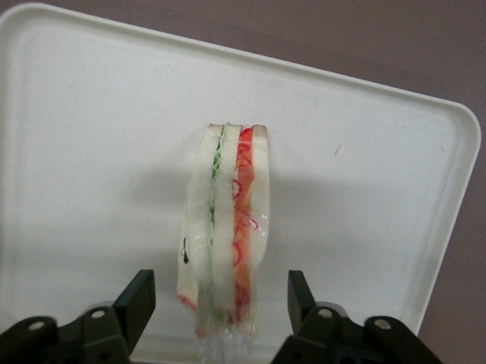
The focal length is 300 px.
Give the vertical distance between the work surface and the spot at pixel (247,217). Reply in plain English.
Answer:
It's 7.5 centimetres up.
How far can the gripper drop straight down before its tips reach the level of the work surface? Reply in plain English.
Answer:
The tips are 8.7 centimetres up.
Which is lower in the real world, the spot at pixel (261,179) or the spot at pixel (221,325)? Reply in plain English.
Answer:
The spot at pixel (261,179) is lower.
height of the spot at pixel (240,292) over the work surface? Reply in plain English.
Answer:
Its height is 9.2 centimetres.
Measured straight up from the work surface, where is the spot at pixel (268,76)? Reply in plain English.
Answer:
Its height is 0.0 centimetres.
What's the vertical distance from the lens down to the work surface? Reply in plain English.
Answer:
The camera is at 23.7 centimetres.
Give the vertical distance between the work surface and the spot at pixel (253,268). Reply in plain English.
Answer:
It's 8.8 centimetres up.
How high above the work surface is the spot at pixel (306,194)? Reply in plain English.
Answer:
It's 0.0 centimetres up.
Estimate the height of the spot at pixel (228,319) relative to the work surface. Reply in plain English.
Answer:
It's 9.4 centimetres up.
